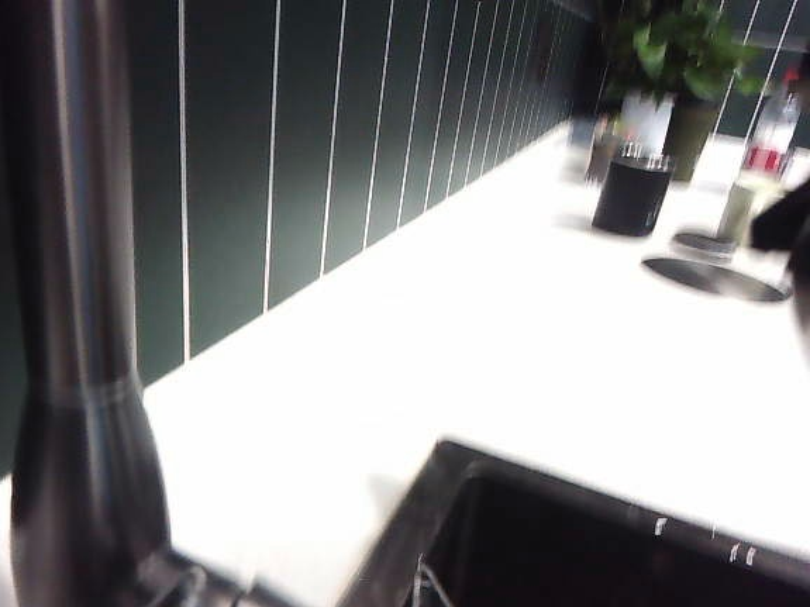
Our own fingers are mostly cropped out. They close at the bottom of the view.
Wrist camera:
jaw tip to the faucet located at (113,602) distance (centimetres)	9
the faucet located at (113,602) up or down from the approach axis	down
